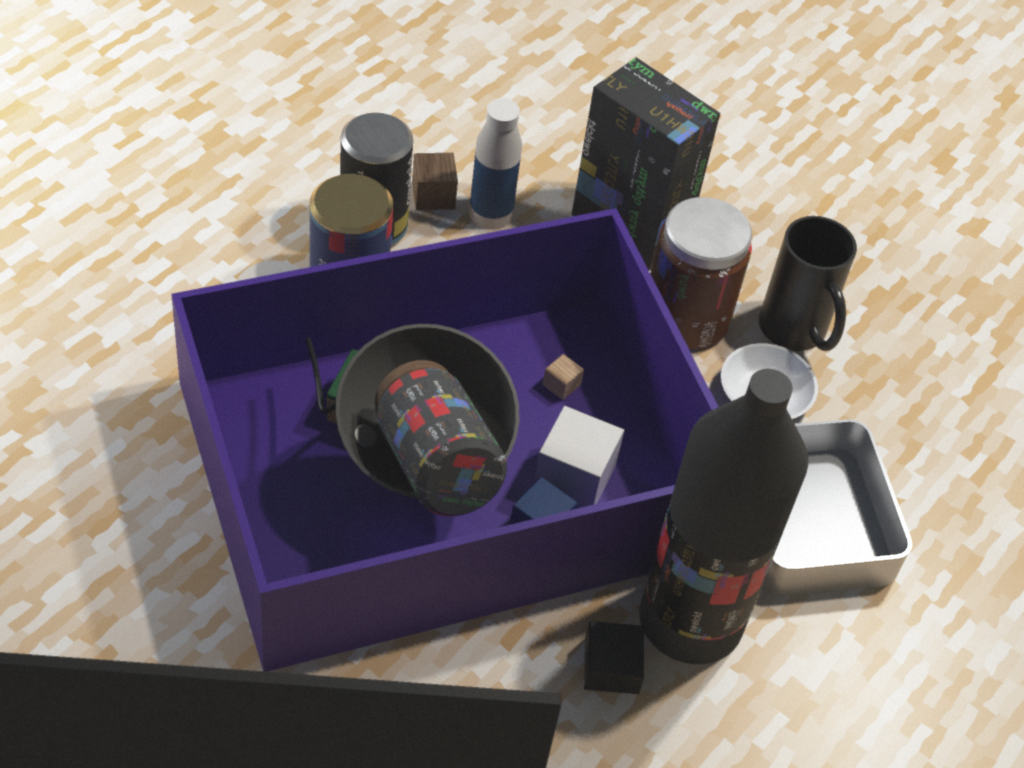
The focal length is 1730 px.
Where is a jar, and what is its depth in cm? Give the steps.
Position in the image: (439, 439)
Edges: (398, 459), (479, 415)
Span in pixels = √((479 - 398)² + (459 - 415)²) = 92 px
Physical span ≈ 7.1 cm
Distance = focal length · physical span / span in pixels = 1730 · 7.1 / 92 = 133.5 cm
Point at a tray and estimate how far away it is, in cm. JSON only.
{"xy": [840, 517], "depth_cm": 149.9}
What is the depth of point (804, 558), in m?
1.469
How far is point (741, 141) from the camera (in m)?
1.786
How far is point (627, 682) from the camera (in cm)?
136.1
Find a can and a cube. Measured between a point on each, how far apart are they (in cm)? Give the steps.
Can: at (349, 219), depth ≈ 151.6 cm
Cube: at (579, 456), depth ≈ 144.4 cm
Gap in the image plane ≈ 28.6 cm
Depth gap = 151.6 - 144.4 = 7.2 cm
Distance = √(gap in the image plane² + depth gap²) = √(28.6² + 7.2²) = 29.5 cm
